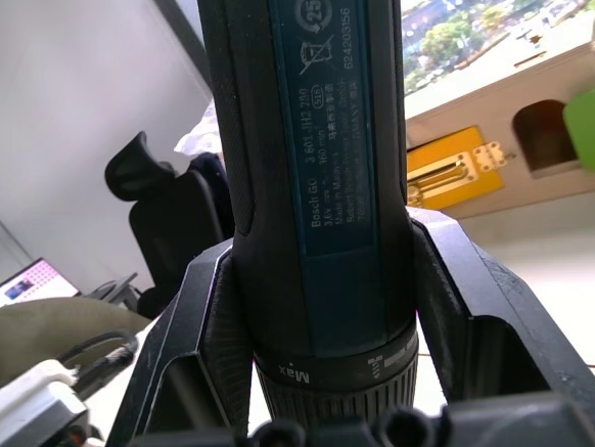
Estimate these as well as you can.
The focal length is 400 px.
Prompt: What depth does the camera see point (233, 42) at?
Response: Approx. 6.2cm

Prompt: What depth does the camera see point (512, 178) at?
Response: Approx. 35.5cm

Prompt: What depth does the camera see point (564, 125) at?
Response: Approx. 31.7cm

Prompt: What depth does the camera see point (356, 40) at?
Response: Approx. 6.1cm

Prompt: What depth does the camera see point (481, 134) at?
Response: Approx. 34.1cm

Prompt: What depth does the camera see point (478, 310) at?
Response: Approx. 5.9cm

